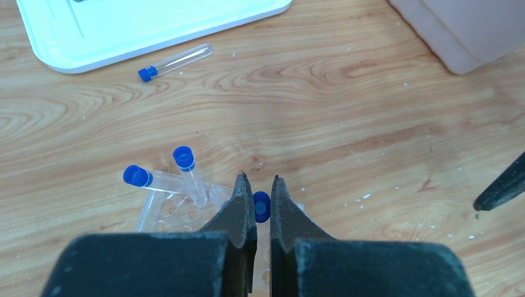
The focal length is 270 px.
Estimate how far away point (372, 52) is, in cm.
34.6
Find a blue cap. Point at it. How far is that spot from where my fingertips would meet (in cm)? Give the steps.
Where the fingertips would meet: pixel (264, 182), depth ≈ 14.9 cm
Blue cap: pixel (137, 176), depth ≈ 17.4 cm
Forward = object depth - fingertip depth = 17.4 - 14.9 = 2.5 cm
Right of the fingertips ≈ -8.3 cm
Down from the fingertips ≈ -0.1 cm
Total distance = sqrt(forward^2 + right^2 + down^2) = sqrt(2.5^2 + (-8.3)^2 + (-0.1)^2) = 8.7 cm
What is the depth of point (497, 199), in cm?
12.8
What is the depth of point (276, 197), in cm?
11.0
